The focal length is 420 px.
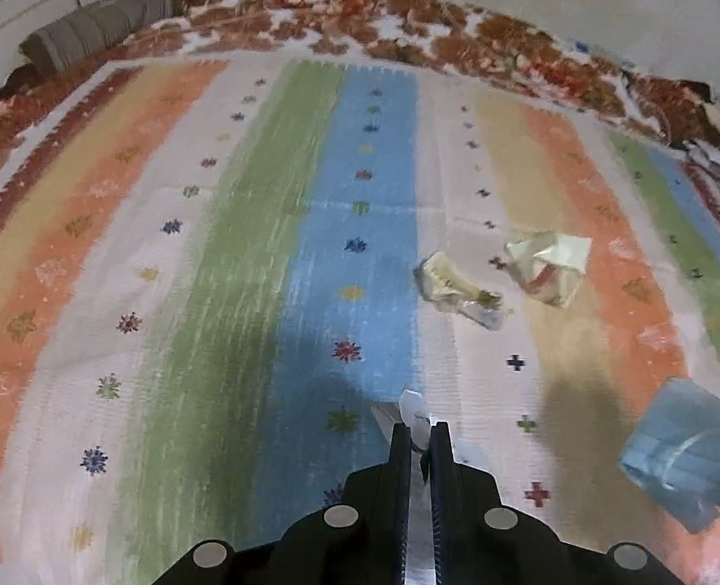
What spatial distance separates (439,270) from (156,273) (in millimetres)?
260

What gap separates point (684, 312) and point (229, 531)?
0.545 metres

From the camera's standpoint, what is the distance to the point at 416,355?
1.093 ft

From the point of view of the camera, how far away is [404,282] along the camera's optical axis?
38.1cm

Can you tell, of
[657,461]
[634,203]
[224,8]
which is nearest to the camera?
[657,461]

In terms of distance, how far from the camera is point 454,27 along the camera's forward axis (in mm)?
840

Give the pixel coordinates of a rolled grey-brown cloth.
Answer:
(93, 26)

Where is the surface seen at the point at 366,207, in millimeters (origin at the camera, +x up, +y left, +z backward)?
(91, -6, -442)

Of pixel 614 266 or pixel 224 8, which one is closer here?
pixel 614 266

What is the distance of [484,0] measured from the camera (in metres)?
0.867

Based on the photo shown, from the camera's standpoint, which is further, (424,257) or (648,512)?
(424,257)

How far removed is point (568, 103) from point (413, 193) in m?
0.568

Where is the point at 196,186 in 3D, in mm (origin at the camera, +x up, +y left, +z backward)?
(122, 187, -440)

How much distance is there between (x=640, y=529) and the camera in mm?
241

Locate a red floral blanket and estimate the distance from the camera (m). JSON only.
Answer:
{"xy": [412, 24], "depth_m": 0.841}

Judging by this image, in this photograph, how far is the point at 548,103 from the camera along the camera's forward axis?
735 millimetres

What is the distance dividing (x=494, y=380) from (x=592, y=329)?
136 mm

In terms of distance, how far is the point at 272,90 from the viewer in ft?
1.967

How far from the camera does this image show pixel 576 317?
0.378 meters
